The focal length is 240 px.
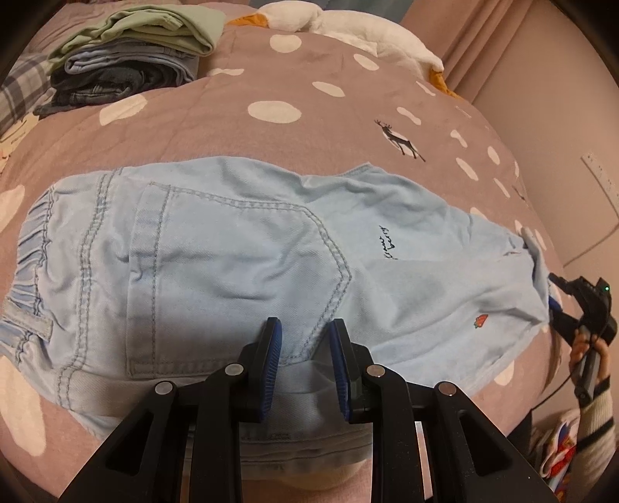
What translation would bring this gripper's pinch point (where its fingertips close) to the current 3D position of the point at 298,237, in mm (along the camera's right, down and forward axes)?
(-6, -50, 2)

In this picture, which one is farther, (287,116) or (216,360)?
(287,116)

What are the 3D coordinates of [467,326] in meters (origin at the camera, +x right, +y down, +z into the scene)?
(0.124, 0.049, 0.153)

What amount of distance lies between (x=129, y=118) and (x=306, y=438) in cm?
31.9

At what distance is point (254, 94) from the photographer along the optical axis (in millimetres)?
259

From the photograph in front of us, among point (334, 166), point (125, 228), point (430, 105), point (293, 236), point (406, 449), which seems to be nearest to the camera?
point (406, 449)

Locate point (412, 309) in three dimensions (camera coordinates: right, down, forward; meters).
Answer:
(0.064, 0.028, 0.138)

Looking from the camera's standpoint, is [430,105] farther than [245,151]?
Yes

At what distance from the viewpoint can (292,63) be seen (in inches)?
13.80

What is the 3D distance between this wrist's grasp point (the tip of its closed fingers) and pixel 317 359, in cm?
2.3

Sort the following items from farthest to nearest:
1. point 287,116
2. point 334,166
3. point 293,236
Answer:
point 287,116
point 334,166
point 293,236

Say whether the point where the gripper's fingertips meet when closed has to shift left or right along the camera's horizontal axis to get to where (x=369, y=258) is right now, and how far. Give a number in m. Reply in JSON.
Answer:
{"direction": "right", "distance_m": 0.041}

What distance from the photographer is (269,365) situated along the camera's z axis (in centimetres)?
8.3

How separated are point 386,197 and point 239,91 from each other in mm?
252

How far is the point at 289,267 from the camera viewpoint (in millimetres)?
126

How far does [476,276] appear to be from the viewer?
0.168 metres

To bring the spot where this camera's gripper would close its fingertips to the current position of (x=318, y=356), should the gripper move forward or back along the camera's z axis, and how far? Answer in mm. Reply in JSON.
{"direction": "back", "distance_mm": 19}

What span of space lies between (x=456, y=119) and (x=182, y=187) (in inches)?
28.75

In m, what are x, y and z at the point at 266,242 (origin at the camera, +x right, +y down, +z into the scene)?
(-0.023, -0.012, 0.127)

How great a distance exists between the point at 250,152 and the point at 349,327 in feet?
0.546

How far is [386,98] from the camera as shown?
419 millimetres

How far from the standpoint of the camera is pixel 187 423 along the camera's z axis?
0.061 m

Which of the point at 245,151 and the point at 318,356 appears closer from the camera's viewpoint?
the point at 318,356

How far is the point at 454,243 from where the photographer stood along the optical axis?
201 millimetres

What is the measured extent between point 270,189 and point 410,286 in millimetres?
111

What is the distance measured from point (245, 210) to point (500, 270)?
0.238 metres

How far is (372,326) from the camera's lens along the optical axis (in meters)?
0.125
